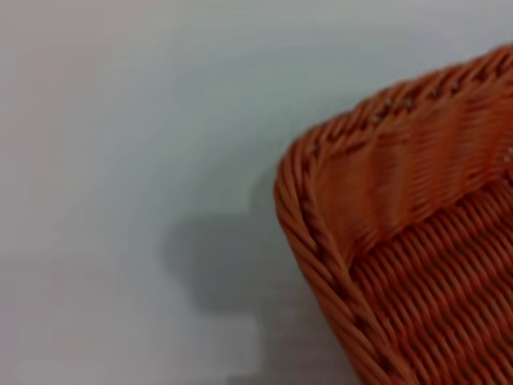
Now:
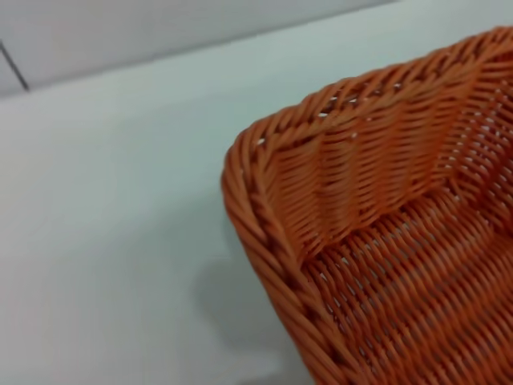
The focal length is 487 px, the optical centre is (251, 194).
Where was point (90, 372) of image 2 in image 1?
[97, 247]
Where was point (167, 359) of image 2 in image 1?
[180, 255]
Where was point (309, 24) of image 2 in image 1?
out of view
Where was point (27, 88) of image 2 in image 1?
out of view
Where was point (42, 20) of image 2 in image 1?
out of view
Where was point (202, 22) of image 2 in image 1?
out of view
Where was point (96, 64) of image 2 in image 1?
out of view
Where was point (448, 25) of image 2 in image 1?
out of view
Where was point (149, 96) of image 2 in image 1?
out of view
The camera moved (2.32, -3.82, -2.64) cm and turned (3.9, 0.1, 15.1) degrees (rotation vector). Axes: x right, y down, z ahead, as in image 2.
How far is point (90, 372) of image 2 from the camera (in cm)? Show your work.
Same point in image 1: (97, 247)
Lens distortion: small
With the camera's turn undone = (97, 247) rotated by (-3.9, -0.1, -15.1) degrees = (118, 320)
Disparity in y = 320 − 372 = -52 px
Pixels from centre = 320 − 194 = 126 px
Depth = (focal length × move down − pixels from centre × move ahead) / disparity = (487 × (-3.82) − 126 × (-2.64)) / (-52) = (-1860.34 − (-332.64)) / (-52) = -1527.7 / (-52) = 29.4 cm
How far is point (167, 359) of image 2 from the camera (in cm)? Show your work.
Same point in image 1: (180, 255)
Lens distortion: small
With the camera's turn undone = (180, 255) rotated by (-3.9, -0.1, -15.1) degrees = (201, 305)
Disparity in y = 305 − 359 = -54 px
Pixels from centre = 305 − 194 = 111 px
Depth = (focal length × move down − pixels from centre × move ahead) / disparity = (487 × (-3.82) − 111 × (-2.64)) / (-54) = (-1860.34 − (-293.04)) / (-54) = -1567.3 / (-54) = 29.0 cm
